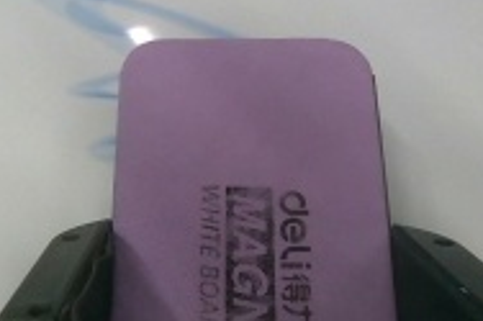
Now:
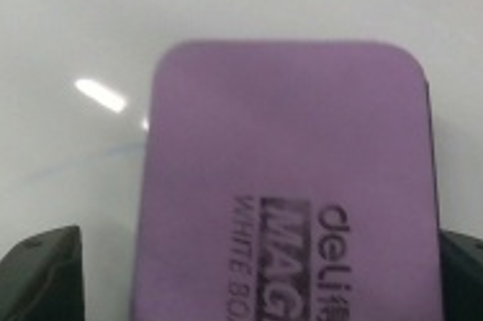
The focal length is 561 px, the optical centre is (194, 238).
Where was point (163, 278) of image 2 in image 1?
moved
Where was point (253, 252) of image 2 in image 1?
moved
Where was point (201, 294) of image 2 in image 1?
moved
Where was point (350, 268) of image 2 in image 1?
moved
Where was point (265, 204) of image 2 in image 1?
moved
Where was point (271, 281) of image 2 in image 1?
moved
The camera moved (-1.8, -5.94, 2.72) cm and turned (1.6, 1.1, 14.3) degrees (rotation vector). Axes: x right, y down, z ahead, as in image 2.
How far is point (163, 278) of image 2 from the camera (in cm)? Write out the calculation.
Same point in image 1: it moved, so can't triangulate
Depth by eye ≈ 10.0 cm
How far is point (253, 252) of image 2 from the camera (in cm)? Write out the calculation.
Same point in image 1: it moved, so can't triangulate
Depth by eye ≈ 10.0 cm
